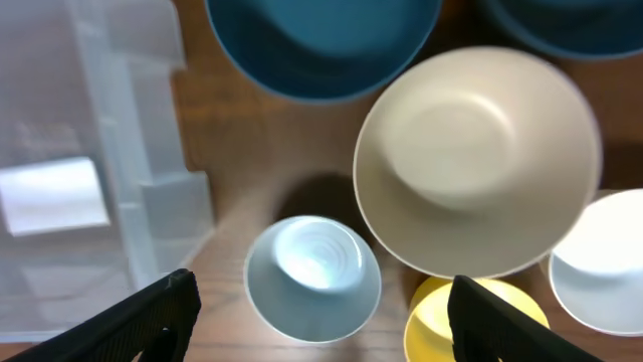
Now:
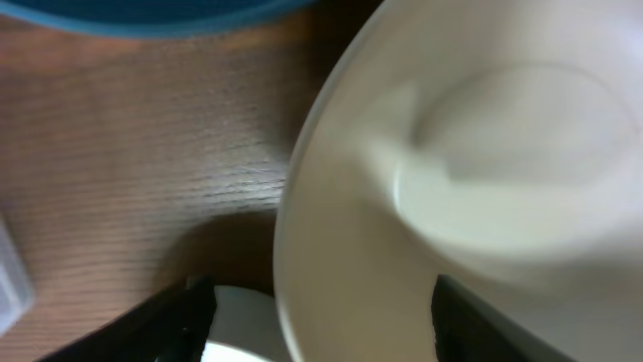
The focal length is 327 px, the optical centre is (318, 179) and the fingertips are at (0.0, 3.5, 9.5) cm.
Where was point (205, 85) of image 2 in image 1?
[322, 127]
